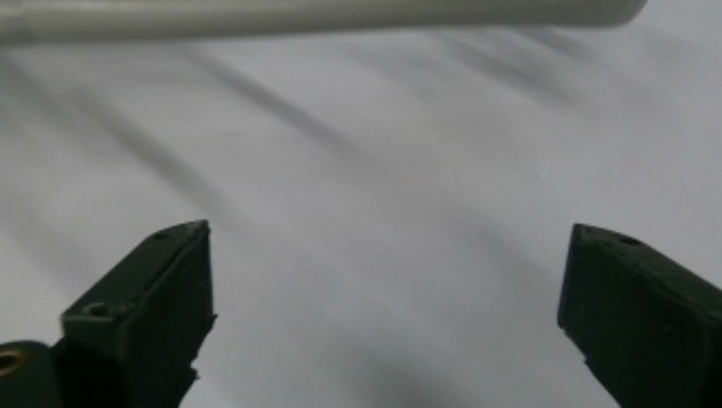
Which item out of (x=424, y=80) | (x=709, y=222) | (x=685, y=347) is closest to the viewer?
(x=685, y=347)

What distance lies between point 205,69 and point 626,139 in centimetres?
18.1

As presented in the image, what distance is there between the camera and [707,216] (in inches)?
6.79

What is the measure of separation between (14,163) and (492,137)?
198 millimetres

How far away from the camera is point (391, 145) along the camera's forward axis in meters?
0.19

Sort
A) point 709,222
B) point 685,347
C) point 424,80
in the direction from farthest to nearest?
point 424,80 → point 709,222 → point 685,347

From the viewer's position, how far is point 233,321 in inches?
6.15

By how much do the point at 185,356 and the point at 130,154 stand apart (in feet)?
0.45

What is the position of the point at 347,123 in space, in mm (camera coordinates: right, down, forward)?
(-6, -33, 198)

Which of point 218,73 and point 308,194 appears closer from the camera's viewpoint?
point 308,194

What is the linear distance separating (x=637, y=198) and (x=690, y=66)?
0.08 m

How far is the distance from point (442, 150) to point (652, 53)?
0.11 metres

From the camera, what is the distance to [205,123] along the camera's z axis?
0.20 m

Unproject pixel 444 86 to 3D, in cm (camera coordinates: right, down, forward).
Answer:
(3.6, -5.0, 20.8)

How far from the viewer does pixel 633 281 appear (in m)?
0.08

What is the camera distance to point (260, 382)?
0.15m

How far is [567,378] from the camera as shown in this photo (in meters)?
0.14

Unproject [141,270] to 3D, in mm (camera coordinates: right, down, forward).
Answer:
(-35, 11, 73)

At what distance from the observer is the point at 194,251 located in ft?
0.28

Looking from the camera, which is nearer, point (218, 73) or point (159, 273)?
point (159, 273)

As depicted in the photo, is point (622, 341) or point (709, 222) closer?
point (622, 341)

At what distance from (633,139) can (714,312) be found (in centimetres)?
14.3

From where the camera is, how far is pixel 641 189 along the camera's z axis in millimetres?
179
